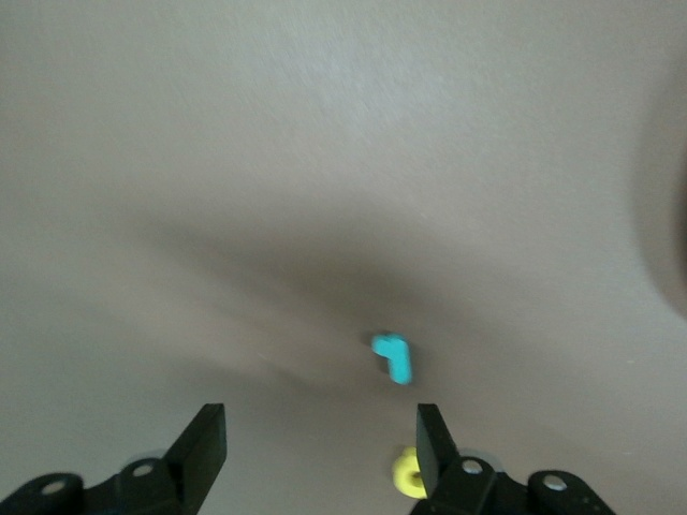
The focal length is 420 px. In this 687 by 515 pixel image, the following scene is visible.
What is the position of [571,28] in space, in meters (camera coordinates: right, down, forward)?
(0.102, -0.106, 0.186)

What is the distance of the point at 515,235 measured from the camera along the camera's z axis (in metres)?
0.21

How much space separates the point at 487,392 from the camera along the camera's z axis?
0.748ft

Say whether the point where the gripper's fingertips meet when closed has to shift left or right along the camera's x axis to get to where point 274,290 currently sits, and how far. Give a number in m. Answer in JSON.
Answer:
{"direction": "left", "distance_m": 0.027}

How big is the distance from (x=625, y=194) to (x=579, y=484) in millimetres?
156

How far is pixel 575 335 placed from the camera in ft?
0.72

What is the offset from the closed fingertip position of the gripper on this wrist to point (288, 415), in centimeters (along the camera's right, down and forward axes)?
(-2.3, 2.4, 6.9)

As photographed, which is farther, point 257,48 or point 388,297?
point 388,297

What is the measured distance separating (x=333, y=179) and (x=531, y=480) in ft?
0.48

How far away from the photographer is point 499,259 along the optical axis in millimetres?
211

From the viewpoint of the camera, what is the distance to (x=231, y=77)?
0.19 metres

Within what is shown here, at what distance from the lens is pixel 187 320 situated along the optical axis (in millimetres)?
221

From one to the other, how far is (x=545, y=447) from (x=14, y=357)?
30.2cm

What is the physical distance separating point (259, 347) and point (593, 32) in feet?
0.73

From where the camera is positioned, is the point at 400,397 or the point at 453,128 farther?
the point at 400,397

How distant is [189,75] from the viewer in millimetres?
193

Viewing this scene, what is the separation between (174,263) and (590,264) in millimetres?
213

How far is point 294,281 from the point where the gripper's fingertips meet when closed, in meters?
0.07

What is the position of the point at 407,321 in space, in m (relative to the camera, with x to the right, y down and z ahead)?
(0.032, 0.031, 0.219)

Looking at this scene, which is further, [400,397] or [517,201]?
[400,397]

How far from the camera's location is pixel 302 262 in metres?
0.21

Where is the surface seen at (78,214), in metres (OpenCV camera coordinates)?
(-0.136, -0.024, 0.209)

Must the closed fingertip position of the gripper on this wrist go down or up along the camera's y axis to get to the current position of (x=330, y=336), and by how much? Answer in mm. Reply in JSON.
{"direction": "up", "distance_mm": 23}

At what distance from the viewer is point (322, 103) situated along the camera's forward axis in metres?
0.20

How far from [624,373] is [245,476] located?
22.1 centimetres
